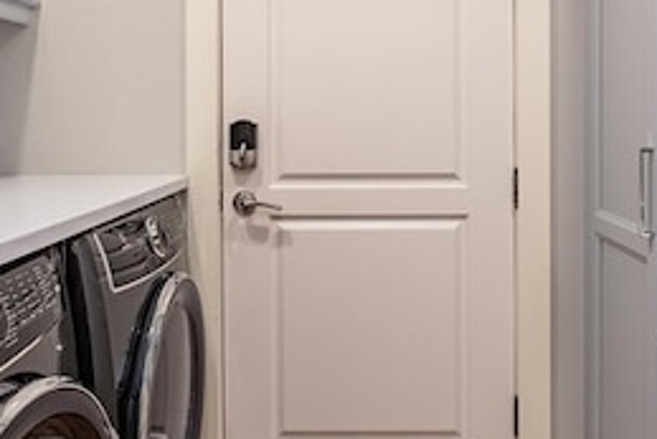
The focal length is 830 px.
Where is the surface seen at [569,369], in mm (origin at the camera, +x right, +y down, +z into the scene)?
(636, 386, 2220)

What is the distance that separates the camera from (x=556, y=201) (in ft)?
7.09

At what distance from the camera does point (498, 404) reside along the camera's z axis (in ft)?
7.23

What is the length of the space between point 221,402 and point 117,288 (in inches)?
30.7

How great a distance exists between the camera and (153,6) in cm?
217

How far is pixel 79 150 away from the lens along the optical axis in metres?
2.22

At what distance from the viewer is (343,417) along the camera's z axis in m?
2.23

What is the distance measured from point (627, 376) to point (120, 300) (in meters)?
1.10

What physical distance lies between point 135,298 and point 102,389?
22cm

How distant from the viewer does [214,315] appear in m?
2.20

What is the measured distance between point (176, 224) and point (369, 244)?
0.49m

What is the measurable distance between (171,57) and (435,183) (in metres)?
0.78

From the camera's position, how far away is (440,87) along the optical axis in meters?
2.11

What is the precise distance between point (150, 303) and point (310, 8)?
0.87m

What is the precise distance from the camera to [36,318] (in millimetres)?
1167

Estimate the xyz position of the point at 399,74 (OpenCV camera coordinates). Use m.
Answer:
(0.19, -0.38, 2.11)

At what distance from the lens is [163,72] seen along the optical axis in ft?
7.20

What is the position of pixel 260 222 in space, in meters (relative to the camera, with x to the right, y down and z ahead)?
(-0.18, 0.00, 2.18)
